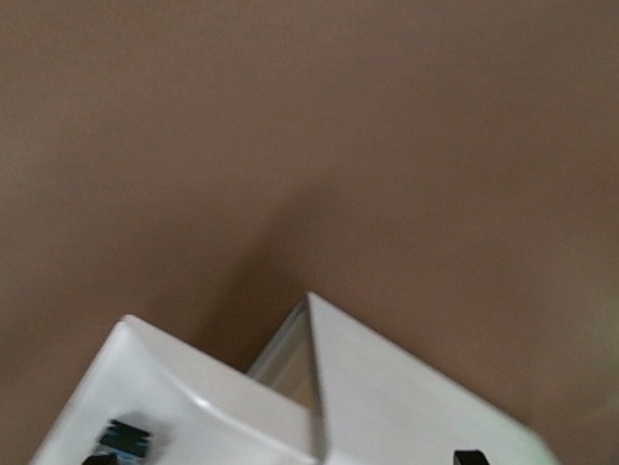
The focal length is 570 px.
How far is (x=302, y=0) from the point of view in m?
0.534

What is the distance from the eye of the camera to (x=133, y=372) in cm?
39.7

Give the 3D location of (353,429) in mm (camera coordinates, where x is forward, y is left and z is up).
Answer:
(395, -31, -140)

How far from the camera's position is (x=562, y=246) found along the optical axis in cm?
62.2

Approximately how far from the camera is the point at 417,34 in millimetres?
547

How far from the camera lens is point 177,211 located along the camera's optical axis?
0.590m

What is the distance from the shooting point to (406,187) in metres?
0.593

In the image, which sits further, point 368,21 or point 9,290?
point 9,290

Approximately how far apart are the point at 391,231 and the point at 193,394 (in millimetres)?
318

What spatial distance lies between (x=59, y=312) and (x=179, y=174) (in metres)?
0.205

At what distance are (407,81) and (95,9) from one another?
0.298 metres

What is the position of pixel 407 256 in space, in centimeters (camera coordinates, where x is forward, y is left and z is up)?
(61.6, -10.7, -2.7)

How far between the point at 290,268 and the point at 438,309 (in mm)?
175

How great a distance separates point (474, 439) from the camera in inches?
21.21

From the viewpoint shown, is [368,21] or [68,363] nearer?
[368,21]

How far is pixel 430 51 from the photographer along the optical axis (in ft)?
1.813

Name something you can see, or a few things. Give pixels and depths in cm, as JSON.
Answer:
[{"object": "drawer", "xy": [169, 402], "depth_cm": 40.6}]

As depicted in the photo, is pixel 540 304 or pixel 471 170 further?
pixel 540 304
